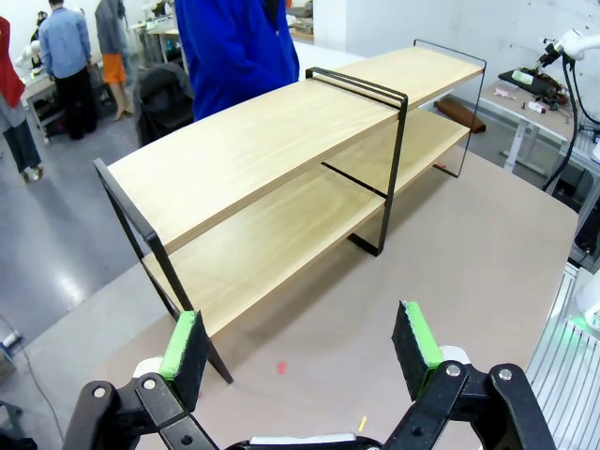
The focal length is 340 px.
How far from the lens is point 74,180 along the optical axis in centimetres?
236.9

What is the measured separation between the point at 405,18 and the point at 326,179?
3.02m

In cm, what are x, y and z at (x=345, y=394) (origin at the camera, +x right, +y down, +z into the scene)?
(7.6, 27.2, 51.6)

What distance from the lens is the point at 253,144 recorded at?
0.42 metres

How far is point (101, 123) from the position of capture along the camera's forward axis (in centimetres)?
308.6

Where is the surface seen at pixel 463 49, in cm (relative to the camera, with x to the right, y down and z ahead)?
(171.3, -189.0, 292.0)

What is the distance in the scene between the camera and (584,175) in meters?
1.66

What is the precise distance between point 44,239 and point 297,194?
218.9cm

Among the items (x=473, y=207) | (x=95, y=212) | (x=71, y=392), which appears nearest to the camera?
(x=473, y=207)

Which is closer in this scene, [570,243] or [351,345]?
[351,345]

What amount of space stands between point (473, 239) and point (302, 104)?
20.63 inches

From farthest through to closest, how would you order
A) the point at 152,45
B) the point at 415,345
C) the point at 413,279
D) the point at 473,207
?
the point at 152,45
the point at 473,207
the point at 413,279
the point at 415,345

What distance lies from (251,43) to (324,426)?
831 millimetres

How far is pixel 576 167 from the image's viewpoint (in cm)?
175.0

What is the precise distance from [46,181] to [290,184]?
286.4 centimetres

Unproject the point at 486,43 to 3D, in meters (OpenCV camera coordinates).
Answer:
(1.879, -1.879, 2.703)

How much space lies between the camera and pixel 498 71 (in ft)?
9.14

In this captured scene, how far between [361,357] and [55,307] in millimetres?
1780

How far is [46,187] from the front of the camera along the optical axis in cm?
233.8

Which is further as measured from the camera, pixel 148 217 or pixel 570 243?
pixel 570 243

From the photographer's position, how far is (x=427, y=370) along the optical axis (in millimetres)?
98

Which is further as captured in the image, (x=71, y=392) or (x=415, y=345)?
(x=71, y=392)

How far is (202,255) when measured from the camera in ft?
1.74
